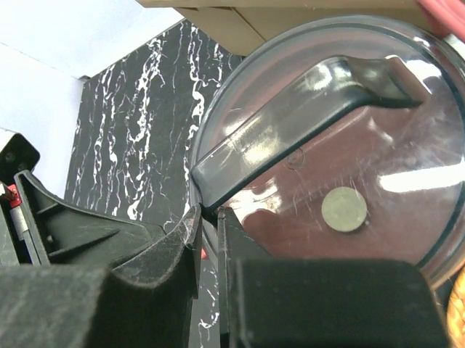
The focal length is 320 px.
> Does the lid lie within pixel columns 0 to width / 2?
no
> If the gripper moved sideways into the lid, which side of the gripper, left or right, would lead into the contact, as the camera sees it?
right
